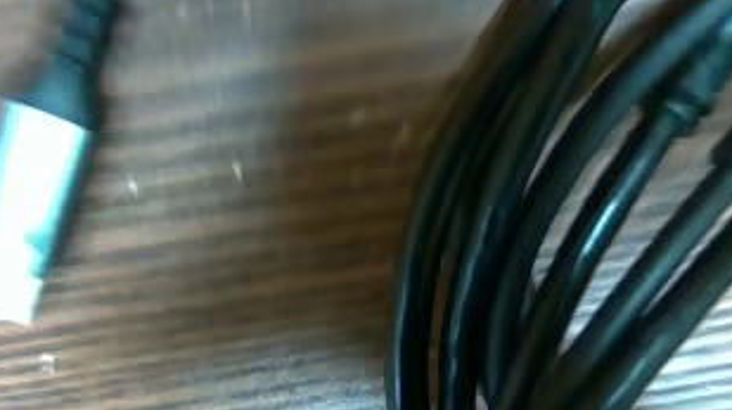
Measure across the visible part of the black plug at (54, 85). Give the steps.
Physical span ≈ 1.0 cm
Endpoints: (19, 76), (101, 99)
Span in pixels = √((101 - 19)² + (99 - 76)²) = 85 px
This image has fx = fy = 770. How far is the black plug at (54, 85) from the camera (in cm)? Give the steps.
Depth = focal length × physical span / span in pixels = 770 × 1.0 / 85 = 9.1 cm
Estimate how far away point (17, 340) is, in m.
0.107
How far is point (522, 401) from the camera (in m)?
0.092
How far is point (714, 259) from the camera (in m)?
0.088
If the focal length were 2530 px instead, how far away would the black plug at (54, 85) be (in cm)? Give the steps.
Depth = focal length × physical span / span in pixels = 2530 × 1.0 / 85 = 29.8 cm
